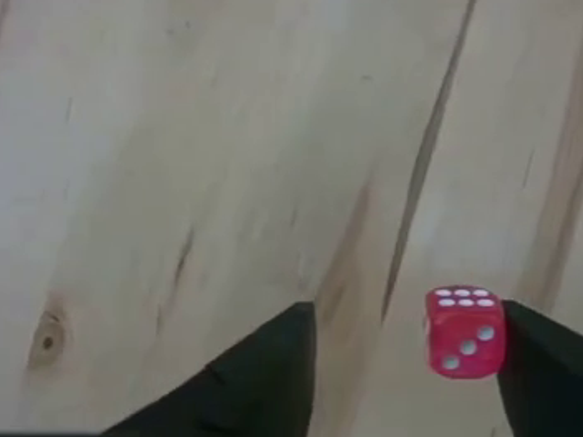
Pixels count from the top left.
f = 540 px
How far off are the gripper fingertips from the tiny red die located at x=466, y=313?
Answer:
1.5 centimeters.
